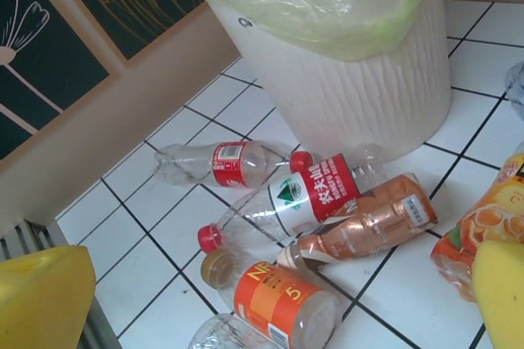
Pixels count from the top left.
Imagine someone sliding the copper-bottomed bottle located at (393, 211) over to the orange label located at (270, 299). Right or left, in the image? left
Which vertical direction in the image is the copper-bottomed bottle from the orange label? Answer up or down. up
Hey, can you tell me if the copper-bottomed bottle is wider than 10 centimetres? no
